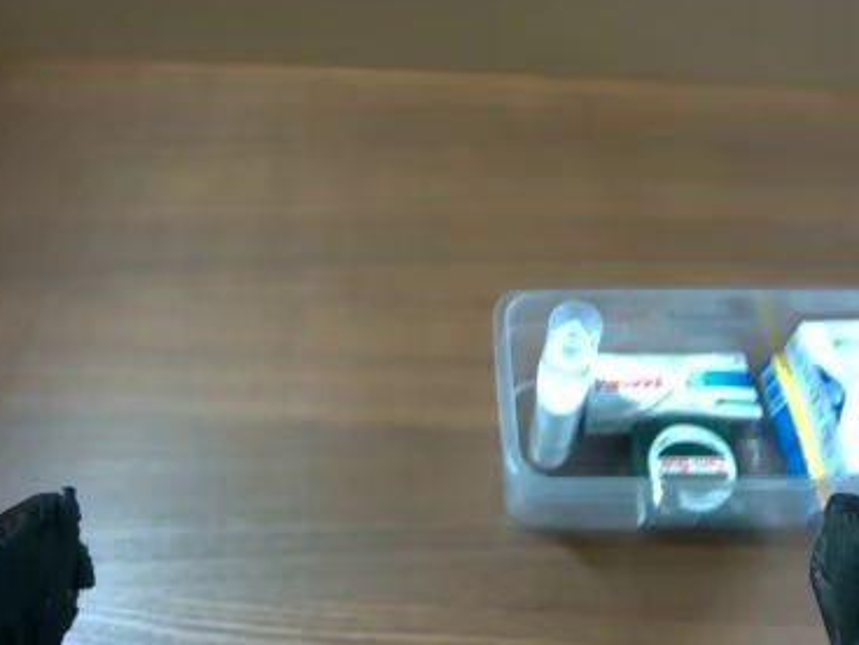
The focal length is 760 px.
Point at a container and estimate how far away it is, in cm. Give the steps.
Pixel: (594, 494)
Edges: (771, 290), (771, 526)
Size in the image = 526 - 290 = 236 px
True size ≈ 15.4 cm
Distance from the camera = focal length × true size / size in the image = 760 × 15.4 / 236 = 49.6 cm
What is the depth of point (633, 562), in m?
0.484
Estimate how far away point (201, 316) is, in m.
0.577
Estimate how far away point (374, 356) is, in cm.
56.4
